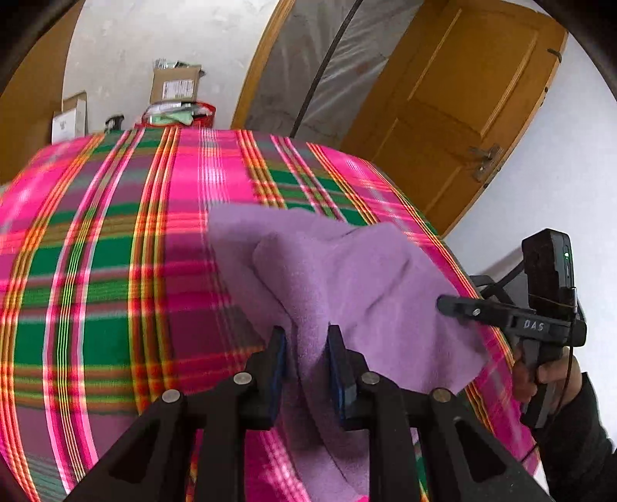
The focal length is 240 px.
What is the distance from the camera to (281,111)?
122.0cm

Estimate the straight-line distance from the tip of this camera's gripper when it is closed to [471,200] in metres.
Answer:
0.97

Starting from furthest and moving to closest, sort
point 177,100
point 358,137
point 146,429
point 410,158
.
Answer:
point 358,137 > point 410,158 > point 177,100 > point 146,429

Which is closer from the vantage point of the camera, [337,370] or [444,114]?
[337,370]

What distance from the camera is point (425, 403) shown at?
0.221 feet

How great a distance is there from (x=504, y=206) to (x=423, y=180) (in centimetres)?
43.5

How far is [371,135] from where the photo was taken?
128.5 centimetres

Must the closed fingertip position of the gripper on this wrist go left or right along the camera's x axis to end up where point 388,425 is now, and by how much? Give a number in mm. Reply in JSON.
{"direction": "right", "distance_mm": 24}

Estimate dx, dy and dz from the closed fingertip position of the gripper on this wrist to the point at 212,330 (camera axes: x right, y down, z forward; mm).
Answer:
(-71, 10, 34)

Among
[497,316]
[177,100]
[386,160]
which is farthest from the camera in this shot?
[386,160]

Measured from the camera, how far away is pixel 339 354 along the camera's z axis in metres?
0.10

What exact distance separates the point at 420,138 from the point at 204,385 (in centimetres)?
127.7

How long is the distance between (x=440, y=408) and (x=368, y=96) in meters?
1.79

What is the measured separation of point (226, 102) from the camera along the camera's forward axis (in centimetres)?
85.8

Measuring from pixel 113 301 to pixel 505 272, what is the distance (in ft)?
4.19

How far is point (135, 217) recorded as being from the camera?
0.21 metres

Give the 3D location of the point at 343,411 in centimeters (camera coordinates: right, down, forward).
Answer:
(1.2, 4.7, 6.9)

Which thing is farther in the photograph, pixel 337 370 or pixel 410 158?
pixel 410 158

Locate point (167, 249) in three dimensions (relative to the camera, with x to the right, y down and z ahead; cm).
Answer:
(-13.2, -2.1, 19.6)

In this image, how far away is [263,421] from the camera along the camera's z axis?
63 millimetres

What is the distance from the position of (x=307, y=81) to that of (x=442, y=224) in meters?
1.15

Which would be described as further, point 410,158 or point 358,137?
point 358,137

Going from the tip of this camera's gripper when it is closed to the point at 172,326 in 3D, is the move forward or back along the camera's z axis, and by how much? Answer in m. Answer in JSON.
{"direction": "forward", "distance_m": 0.025}

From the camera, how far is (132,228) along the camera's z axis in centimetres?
19.6

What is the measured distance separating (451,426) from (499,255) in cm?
117.7

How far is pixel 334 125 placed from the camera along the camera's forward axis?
1417mm

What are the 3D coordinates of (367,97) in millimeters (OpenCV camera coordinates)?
(425, -1216, 1286)
